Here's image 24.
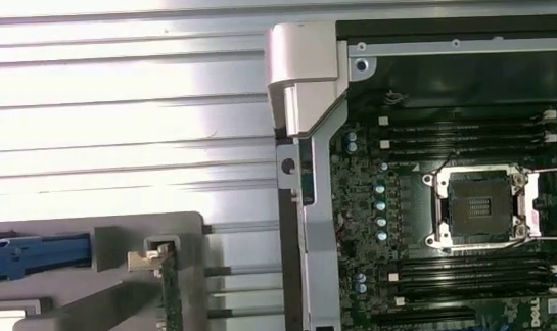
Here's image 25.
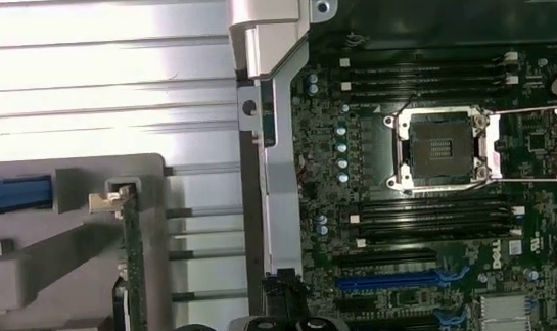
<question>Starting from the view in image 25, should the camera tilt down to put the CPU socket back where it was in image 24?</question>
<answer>No</answer>
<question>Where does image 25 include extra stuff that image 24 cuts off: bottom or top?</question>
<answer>Bottom</answer>
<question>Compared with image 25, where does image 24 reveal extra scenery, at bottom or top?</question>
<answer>Top</answer>
